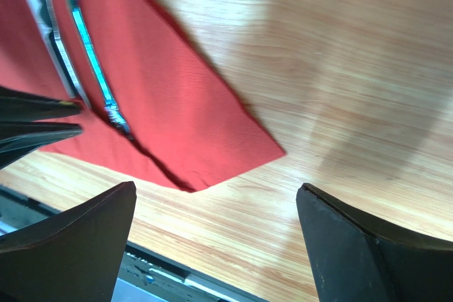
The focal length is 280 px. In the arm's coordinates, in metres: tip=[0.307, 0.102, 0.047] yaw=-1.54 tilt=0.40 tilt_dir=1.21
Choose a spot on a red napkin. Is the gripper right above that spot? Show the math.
Red napkin: at (204, 141)
Going straight down, the gripper lands at: (234, 148)
Gap right in the picture ≈ -0.020 m
Gap up in the picture ≈ 0.000 m
Picture right, in the arm's axes = (cos(yaw), sin(yaw)) = (cos(-1.54), sin(-1.54)) = (0.031, -1.000)
Picture up, in the arm's axes = (-sin(yaw), cos(yaw)) = (1.000, 0.031)
Move = gap right × picture right + gap up × picture up = -0.020 × (0.031, -1.000) + 0.000 × (1.000, 0.031) = (-0.001, 0.020) m
Target = tip + move = (0.307, 0.102) + (-0.001, 0.020) = (0.306, 0.122) m
Distance to move = √((-0.001)² + 0.020²) = 0.02002 m
Lined up (within 0.02 m)? 0.02002 ≥ 0.02, so no
